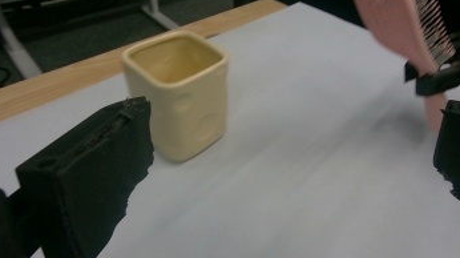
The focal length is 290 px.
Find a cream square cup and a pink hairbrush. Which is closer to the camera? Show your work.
Cream square cup: pixel (174, 64), depth ≈ 32.9 cm
Pink hairbrush: pixel (395, 1), depth ≈ 21.9 cm
Depths: 21.9 < 32.9
Closer: pink hairbrush
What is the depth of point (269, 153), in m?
0.338
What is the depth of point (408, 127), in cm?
39.9
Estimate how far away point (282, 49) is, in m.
0.519
